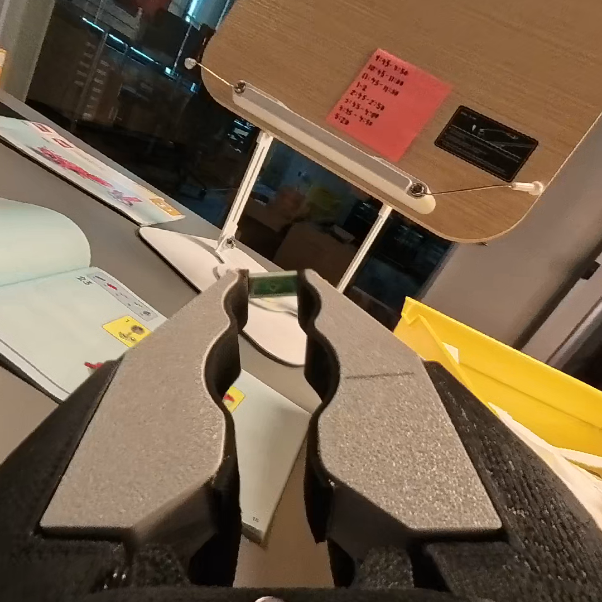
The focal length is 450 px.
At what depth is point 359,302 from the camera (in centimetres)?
378.9

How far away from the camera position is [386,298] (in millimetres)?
4304

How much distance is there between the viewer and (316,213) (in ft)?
13.507

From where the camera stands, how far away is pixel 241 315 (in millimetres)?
130

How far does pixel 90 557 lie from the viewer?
58 mm

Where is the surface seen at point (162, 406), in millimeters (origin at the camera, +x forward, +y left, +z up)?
(82, 26, -20)

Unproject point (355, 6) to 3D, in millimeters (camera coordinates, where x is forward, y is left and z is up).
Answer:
(423, -47, 267)

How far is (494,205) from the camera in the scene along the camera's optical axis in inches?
14.59

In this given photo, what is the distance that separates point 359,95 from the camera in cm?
40.9

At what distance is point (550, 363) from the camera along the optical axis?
3.854m

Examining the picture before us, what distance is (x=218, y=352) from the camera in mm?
99

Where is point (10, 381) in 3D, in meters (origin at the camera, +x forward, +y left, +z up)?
(0.194, 0.132, -0.037)
